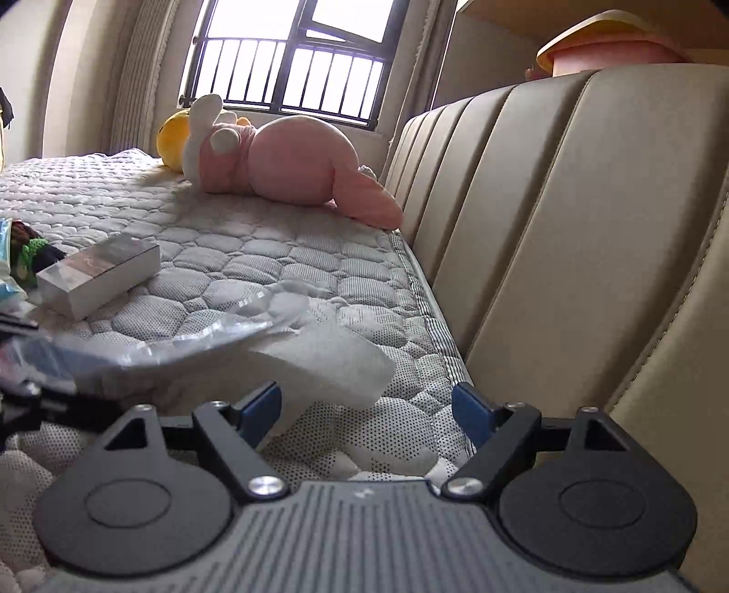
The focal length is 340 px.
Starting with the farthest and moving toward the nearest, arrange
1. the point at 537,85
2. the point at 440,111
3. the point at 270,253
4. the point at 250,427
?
1. the point at 440,111
2. the point at 270,253
3. the point at 537,85
4. the point at 250,427

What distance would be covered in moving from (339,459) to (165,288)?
0.248m

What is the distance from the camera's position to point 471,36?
0.974m

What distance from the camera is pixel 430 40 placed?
58.88 inches

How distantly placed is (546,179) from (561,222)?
6.4 cm

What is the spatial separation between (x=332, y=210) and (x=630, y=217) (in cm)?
62.4

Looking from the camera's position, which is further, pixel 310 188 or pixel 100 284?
pixel 310 188

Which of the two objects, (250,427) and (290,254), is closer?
(250,427)

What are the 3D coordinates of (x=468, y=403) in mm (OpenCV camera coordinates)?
(40, 37, 121)

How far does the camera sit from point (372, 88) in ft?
6.019

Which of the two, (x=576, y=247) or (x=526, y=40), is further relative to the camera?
(x=526, y=40)

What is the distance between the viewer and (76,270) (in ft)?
0.778

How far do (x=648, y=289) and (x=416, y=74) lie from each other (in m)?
1.983

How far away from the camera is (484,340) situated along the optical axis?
322 millimetres

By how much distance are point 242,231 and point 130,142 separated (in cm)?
206.7

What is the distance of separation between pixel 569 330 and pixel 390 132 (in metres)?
1.982

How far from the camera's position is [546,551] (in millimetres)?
35

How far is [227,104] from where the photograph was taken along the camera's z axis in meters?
1.778

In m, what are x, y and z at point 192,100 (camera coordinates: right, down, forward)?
(-1.160, -1.400, 1.761)

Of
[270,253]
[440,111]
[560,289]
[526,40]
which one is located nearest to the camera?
[560,289]

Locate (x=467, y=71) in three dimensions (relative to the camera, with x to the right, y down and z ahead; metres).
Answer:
(0.403, -0.920, 1.047)

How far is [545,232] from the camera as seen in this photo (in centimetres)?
25.3

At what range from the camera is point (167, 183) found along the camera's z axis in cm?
71.7
